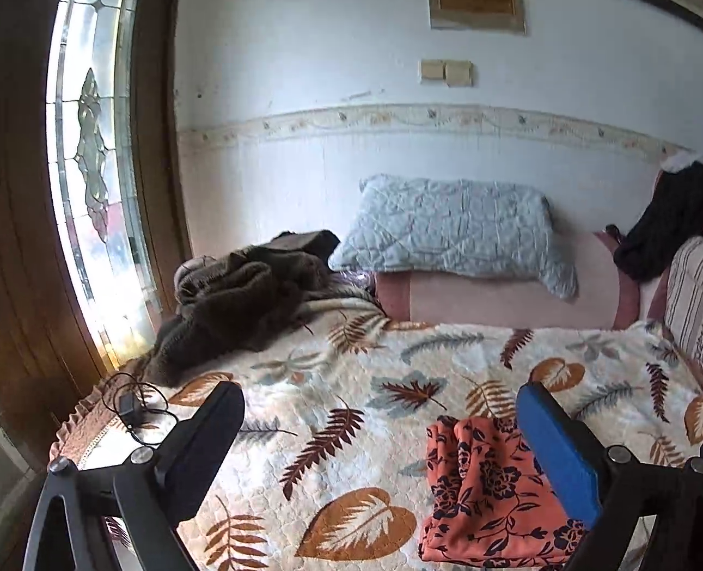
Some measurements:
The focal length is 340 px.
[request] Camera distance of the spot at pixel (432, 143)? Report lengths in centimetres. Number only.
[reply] 99.9
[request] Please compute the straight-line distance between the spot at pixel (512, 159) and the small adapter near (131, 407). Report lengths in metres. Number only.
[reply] 1.220
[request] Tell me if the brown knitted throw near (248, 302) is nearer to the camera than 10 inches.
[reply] No.
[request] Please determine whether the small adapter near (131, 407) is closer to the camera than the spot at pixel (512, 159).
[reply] Yes.
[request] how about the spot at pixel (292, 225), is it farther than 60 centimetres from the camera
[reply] Yes.
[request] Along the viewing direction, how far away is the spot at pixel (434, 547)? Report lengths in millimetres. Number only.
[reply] 277
